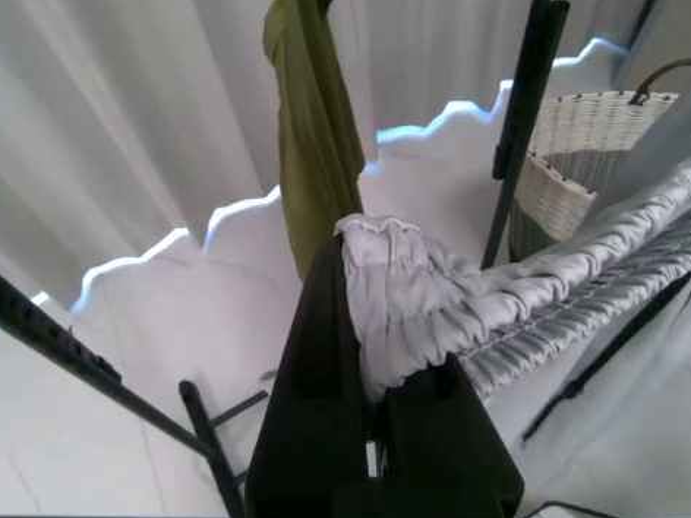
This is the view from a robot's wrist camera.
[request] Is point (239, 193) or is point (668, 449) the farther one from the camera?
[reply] Point (239, 193).
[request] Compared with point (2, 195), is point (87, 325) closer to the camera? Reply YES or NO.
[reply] NO.
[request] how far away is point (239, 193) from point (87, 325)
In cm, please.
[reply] 56.5 centimeters.
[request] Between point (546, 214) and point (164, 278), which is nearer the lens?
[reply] Point (546, 214).
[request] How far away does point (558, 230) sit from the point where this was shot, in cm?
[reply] 87.0 centimeters.
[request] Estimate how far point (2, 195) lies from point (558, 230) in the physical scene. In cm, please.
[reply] 118.3 centimeters.
